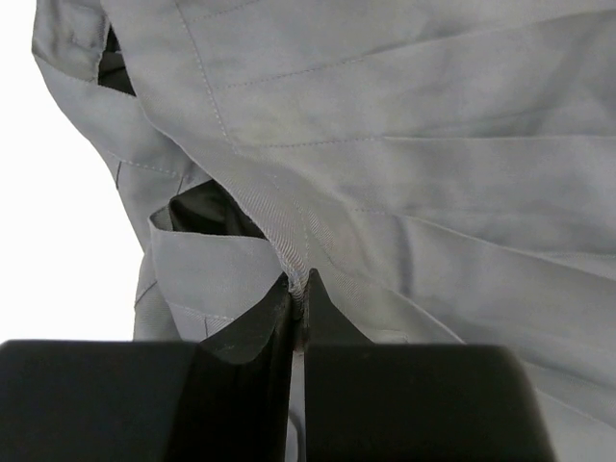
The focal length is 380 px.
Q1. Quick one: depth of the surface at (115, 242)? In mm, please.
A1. 248 mm

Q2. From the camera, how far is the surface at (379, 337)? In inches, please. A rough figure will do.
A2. 8 in

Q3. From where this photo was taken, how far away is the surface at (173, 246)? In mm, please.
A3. 174 mm

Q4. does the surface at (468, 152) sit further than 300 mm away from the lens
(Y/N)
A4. N

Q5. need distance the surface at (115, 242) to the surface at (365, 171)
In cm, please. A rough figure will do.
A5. 17 cm

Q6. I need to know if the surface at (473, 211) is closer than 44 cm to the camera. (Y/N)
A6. Y

